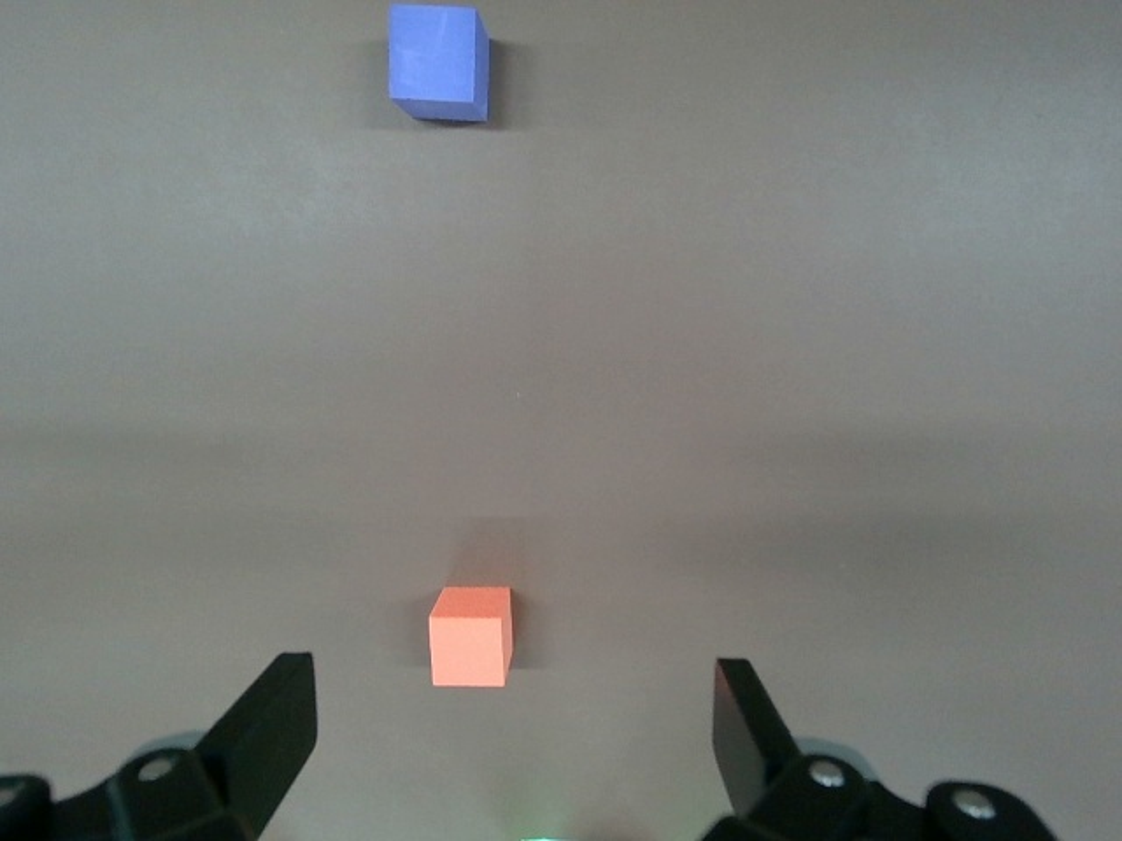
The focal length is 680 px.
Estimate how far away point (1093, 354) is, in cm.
54.7
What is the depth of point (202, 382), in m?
0.58
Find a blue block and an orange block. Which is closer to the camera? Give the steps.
Blue block: pixel (439, 42), depth ≈ 45.9 cm
Orange block: pixel (468, 621), depth ≈ 55.6 cm
Compare the depths: 45.9 < 55.6
Closer: blue block
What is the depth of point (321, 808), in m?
0.67
